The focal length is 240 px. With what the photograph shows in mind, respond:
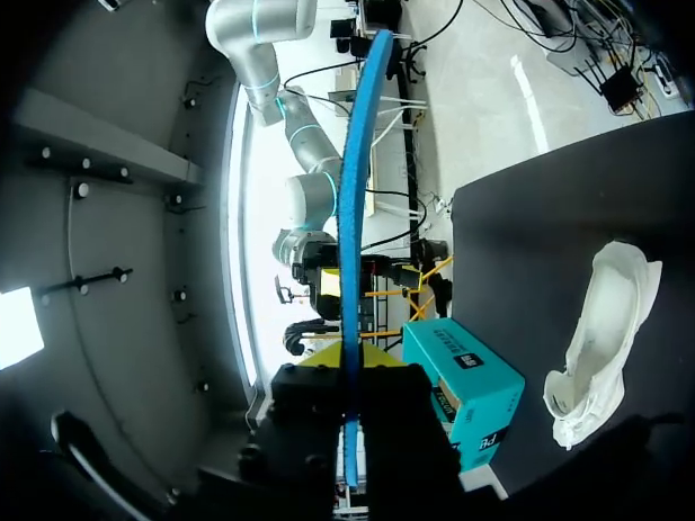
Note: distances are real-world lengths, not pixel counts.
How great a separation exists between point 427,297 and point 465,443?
2544 mm

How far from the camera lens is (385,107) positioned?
8.759 feet

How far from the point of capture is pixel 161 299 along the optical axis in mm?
2245

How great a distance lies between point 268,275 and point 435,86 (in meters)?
3.240

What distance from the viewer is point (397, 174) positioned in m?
3.093

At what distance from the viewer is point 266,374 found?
3403 millimetres

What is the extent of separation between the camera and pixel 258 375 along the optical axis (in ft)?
11.077

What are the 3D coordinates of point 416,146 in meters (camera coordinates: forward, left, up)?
(2.948, -0.956, 1.589)

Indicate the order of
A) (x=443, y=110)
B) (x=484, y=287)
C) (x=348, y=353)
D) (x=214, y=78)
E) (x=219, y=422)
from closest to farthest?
(x=348, y=353)
(x=484, y=287)
(x=443, y=110)
(x=214, y=78)
(x=219, y=422)

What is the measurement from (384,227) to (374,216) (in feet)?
0.669

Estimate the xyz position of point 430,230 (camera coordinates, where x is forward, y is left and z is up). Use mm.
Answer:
(2763, -1019, 371)

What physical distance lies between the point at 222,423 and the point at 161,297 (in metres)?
2.320

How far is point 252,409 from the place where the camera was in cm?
296.0

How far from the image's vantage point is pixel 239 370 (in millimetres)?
2969

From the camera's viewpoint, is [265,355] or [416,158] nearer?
[416,158]

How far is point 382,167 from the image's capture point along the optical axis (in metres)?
3.053

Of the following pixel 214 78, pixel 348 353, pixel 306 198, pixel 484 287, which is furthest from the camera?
pixel 214 78

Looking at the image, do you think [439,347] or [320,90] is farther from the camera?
[320,90]

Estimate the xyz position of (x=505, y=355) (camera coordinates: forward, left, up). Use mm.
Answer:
(403, -341, -209)

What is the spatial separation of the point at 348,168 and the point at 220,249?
3.226 m

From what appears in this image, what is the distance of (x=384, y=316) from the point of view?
3293 millimetres

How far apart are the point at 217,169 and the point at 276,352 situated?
2.805 meters

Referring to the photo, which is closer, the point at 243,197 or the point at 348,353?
the point at 348,353
